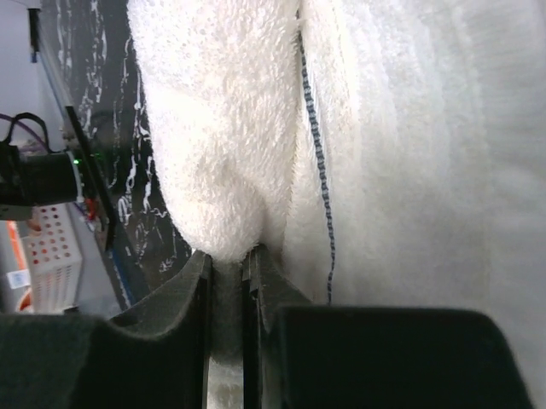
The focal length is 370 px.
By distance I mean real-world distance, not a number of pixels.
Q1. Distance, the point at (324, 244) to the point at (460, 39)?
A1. approximately 71 mm

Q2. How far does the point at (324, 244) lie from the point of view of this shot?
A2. approximately 128 mm

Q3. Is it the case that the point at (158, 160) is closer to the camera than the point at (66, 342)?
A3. no

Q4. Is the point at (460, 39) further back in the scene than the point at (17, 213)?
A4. no

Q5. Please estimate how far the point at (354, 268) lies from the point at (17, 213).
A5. approximately 411 mm

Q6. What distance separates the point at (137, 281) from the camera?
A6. approximately 370 mm

